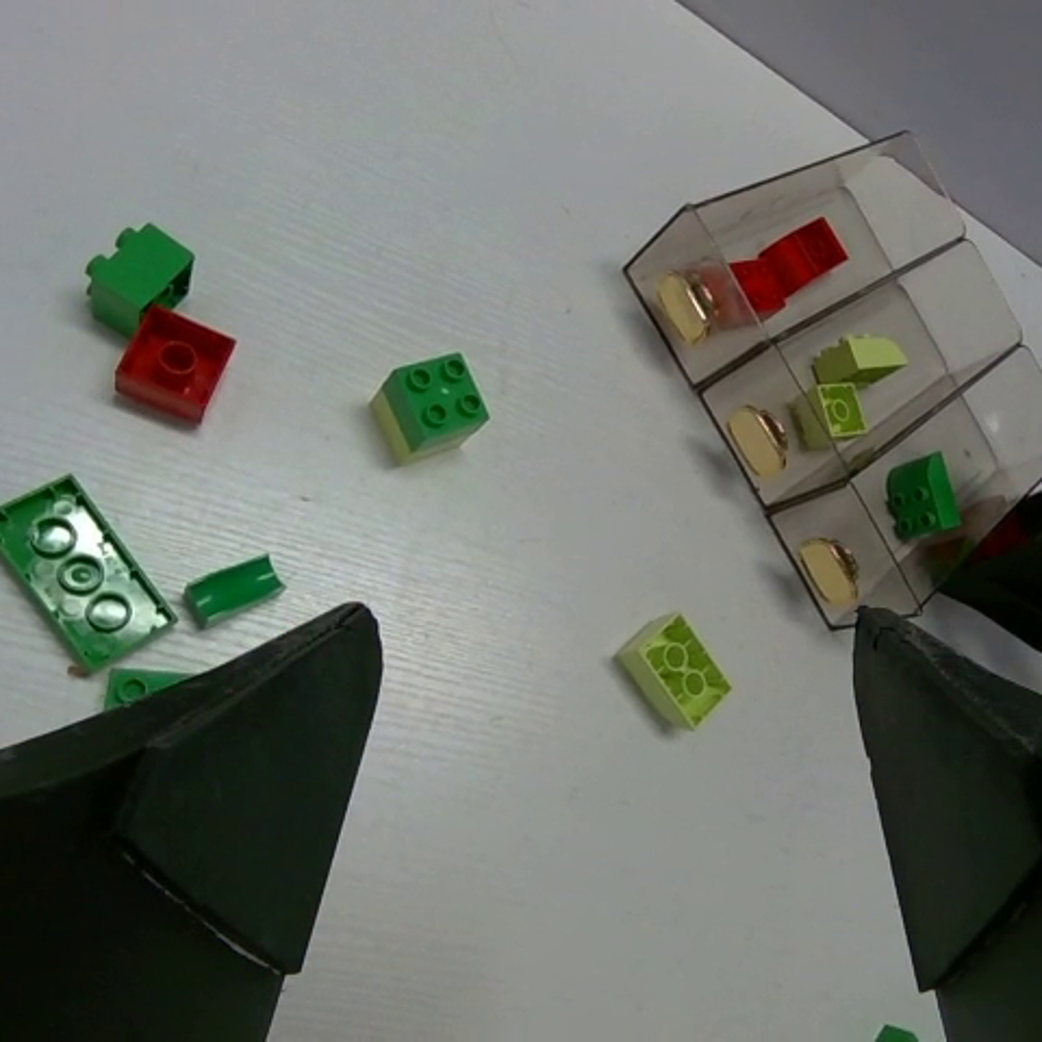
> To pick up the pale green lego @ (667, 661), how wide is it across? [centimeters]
3.7 cm
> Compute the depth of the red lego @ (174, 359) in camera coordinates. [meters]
0.322 m
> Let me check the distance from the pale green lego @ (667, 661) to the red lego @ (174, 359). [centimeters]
24.5 cm
